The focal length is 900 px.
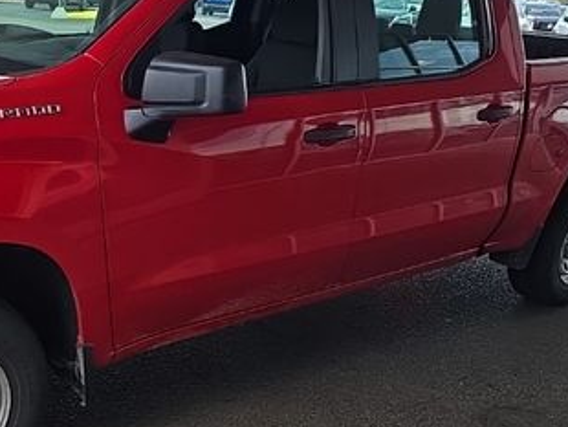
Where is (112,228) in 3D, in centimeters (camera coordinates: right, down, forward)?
(-58, 5, 303)

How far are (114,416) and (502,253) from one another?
2483 millimetres

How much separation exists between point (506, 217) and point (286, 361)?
54.5 inches

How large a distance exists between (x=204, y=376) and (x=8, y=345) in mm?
1476

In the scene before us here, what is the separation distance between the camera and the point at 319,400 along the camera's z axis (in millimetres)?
4111

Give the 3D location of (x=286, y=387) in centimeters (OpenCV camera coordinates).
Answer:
(1, 81, 420)

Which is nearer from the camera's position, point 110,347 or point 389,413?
point 110,347

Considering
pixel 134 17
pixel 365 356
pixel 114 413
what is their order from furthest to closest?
pixel 365 356, pixel 114 413, pixel 134 17

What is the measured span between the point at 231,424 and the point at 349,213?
3.37ft

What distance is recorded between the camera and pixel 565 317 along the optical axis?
5576mm

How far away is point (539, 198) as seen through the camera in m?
5.00

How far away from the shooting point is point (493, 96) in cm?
445

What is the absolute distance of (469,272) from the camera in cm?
635

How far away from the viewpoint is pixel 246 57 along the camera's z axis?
13.0 feet

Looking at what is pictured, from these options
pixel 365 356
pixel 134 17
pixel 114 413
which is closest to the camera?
pixel 134 17

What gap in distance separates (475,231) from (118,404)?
203cm

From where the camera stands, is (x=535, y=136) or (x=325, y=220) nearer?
(x=325, y=220)

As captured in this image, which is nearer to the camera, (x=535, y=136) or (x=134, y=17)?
(x=134, y=17)

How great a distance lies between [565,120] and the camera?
492 cm

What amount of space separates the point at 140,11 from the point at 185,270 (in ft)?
3.10

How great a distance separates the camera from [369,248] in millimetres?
4119

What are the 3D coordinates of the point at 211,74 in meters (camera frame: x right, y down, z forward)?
(-0.23, -0.44, 2.85)

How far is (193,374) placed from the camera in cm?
423
